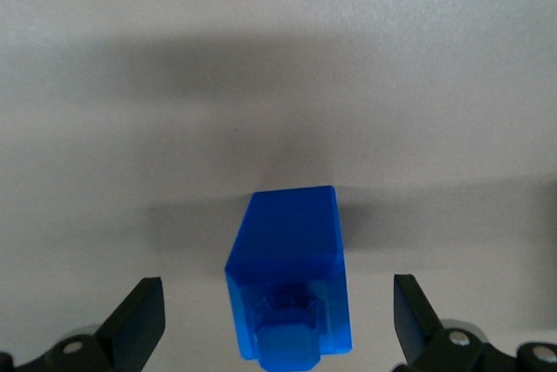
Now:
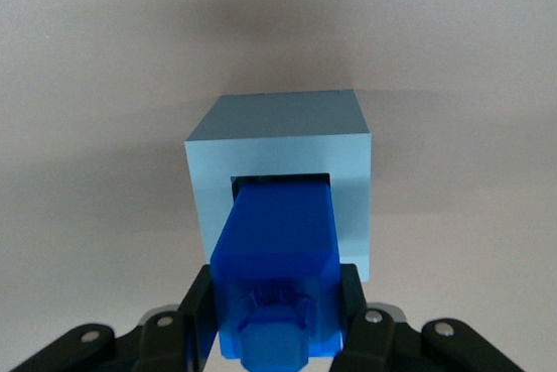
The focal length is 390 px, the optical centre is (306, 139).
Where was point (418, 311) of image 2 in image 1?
out of view
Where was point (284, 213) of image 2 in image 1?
moved
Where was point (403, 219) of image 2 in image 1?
out of view
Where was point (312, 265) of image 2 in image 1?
moved
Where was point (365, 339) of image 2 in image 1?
on the gripper
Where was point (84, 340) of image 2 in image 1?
on the gripper
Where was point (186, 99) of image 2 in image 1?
[545, 173]
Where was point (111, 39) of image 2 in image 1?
[473, 96]
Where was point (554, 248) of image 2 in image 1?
out of view
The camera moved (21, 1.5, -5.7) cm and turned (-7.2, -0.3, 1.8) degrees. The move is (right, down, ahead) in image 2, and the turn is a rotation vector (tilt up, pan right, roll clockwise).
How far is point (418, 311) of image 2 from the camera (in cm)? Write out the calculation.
Same point in image 1: out of view, so can't triangulate
Depth by eye ~ 33.4 cm
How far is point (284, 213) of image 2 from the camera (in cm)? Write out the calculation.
Same point in image 1: it moved, so can't triangulate
Depth by eye ~ 16.4 cm
